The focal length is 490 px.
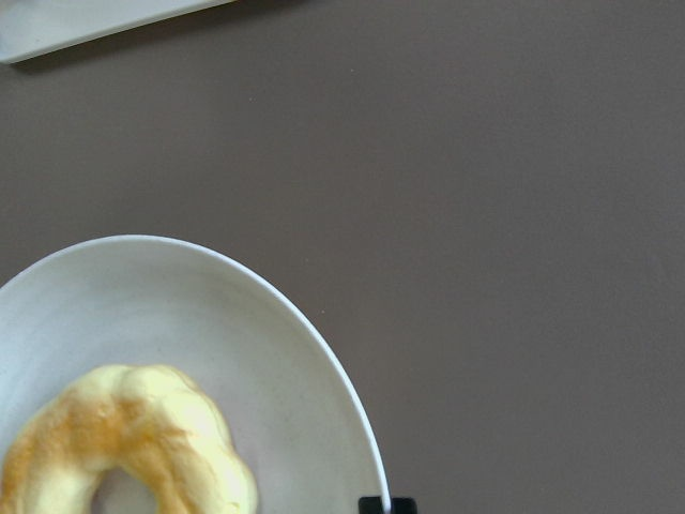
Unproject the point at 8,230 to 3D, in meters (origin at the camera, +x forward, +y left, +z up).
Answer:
(0.366, 0.249, 0.018)

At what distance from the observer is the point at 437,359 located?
0.911ft

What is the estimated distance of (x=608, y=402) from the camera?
0.253m

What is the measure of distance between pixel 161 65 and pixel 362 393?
0.253 meters

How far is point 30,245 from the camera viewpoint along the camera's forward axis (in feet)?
1.180

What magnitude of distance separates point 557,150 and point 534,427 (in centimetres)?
14.8

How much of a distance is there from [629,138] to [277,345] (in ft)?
0.686

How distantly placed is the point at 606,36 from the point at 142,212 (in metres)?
0.297

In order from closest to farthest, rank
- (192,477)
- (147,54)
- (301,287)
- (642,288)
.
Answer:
(192,477) → (642,288) → (301,287) → (147,54)

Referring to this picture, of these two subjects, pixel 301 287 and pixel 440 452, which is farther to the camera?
pixel 301 287

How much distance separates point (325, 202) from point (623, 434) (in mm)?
202

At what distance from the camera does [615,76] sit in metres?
0.258

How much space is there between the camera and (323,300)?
297 mm

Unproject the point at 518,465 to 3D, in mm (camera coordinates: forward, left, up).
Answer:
(264, -93, -112)

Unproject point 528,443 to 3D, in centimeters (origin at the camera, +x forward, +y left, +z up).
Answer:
(26.3, -9.8, -10.0)

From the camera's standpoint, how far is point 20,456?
0.529 feet

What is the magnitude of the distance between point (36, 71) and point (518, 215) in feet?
1.164

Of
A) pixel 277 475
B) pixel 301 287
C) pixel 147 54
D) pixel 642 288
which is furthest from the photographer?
pixel 147 54

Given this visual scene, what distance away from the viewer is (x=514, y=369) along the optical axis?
26.6 cm

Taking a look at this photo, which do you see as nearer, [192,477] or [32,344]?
[192,477]

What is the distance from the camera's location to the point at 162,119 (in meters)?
0.333

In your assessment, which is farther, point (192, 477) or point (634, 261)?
point (634, 261)

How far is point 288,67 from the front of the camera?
0.309 meters
